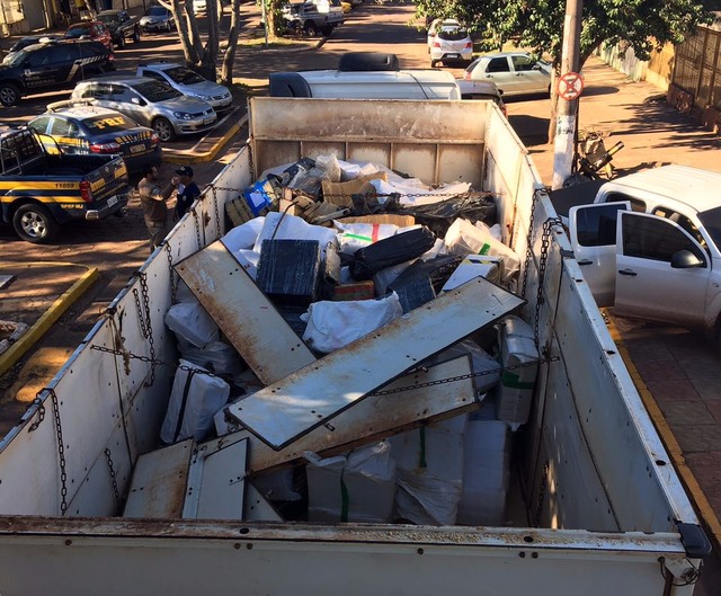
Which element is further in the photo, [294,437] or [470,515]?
[470,515]

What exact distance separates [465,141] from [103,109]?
8.76m

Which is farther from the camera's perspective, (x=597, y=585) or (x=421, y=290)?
(x=421, y=290)

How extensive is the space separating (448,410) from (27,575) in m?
2.59

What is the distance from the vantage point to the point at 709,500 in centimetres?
611

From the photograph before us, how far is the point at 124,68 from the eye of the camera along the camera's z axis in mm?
30188

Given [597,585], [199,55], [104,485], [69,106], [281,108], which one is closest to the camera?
[597,585]

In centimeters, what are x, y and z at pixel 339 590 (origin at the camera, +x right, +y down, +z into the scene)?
(-8, 116, 298)

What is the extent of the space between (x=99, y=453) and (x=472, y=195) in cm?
612

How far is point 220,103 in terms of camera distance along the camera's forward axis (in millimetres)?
21047

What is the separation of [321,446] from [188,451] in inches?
38.3

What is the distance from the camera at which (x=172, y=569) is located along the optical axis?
300 cm

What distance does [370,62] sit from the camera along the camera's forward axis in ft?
46.4

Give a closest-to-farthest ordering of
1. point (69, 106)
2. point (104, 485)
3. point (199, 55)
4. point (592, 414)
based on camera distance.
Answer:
point (592, 414) < point (104, 485) < point (69, 106) < point (199, 55)

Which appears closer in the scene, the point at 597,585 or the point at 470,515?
the point at 597,585

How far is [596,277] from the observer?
8789 mm

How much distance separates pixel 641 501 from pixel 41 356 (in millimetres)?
7376

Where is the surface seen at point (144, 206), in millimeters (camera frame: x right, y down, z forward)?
(-2946, -1246, 10297)

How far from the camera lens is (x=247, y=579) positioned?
300cm

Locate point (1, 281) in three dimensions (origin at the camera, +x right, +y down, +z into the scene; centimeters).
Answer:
(-507, -24, 1066)

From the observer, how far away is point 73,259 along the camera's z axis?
11.8 meters

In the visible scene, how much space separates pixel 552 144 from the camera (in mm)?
17578

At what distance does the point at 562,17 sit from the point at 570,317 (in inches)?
465
